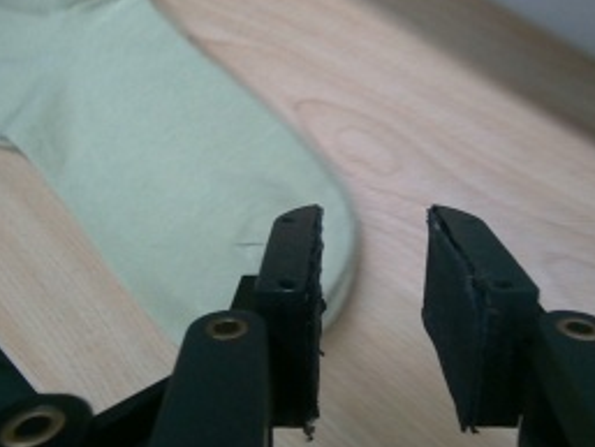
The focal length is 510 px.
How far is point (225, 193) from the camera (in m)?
0.176
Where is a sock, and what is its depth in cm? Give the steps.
Pixel: (174, 165)
Endpoints: (77, 219), (228, 75)
Size in pixels = √((228 − 77)² + (219 − 75)²) = 209 px
Real size ≈ 7.7 cm
Depth = focal length × real size / size in pixels = 510 × 7.7 / 209 = 18.8 cm
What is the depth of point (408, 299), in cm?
15.3
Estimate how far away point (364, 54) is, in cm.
18.2
